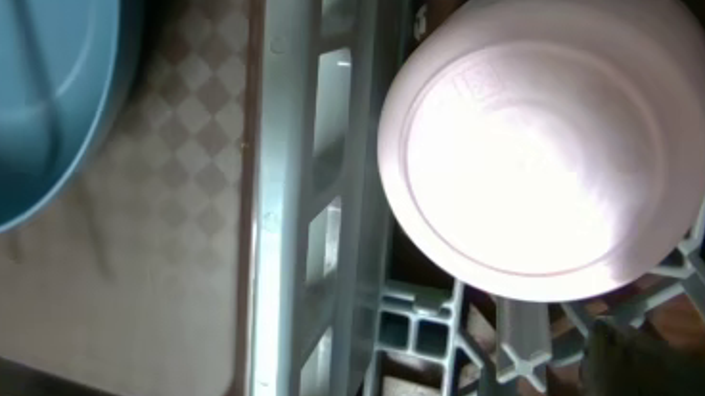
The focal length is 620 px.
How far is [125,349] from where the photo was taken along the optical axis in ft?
0.93

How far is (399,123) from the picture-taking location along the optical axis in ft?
0.41

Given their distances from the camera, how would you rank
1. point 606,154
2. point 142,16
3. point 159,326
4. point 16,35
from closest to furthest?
point 606,154 → point 142,16 → point 16,35 → point 159,326

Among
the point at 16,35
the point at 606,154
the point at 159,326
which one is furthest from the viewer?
the point at 159,326

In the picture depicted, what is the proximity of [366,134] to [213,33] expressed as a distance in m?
0.09

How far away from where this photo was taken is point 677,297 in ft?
0.72

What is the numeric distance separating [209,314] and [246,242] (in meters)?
0.04

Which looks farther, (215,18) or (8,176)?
(8,176)

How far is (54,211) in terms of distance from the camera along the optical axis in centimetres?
27.2

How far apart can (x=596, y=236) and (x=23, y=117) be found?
0.790ft

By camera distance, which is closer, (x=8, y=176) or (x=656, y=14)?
(x=656, y=14)

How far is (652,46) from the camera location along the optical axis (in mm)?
111

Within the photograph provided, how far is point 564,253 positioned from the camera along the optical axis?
4.57 inches

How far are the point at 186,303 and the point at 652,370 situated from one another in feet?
0.70

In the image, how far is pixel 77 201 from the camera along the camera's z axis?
26.8 centimetres

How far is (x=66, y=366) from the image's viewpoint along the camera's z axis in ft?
0.98

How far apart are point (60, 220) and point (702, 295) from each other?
0.804ft

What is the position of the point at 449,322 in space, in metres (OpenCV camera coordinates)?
(0.032, 0.043, 0.226)

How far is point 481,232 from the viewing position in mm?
122

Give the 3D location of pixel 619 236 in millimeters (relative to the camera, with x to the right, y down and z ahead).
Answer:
(45, 6, 114)

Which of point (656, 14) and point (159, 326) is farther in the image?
point (159, 326)

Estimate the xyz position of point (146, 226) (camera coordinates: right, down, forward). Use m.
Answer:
(-0.089, 0.013, 0.262)

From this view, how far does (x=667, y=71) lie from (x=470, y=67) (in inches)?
1.26
